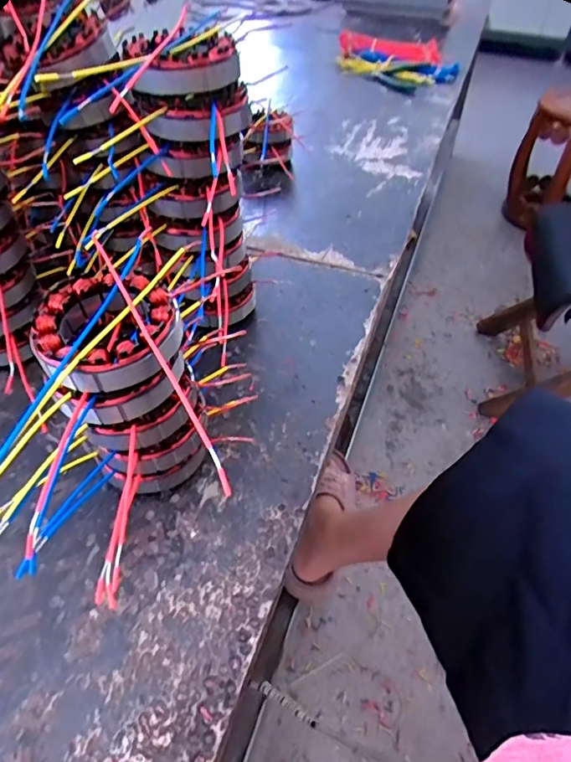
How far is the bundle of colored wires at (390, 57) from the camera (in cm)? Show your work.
Edge pixels: (337, 57), (459, 69)
True size ~ 29.8 cm
Apparent size = sqrt((459 - 337)**2 + (69 - 57)**2) = 123 px
Focal length ~ 500 px
Distance = focal length * true size / apparent size = 500 * 29.8 / 123 = 121.1 cm
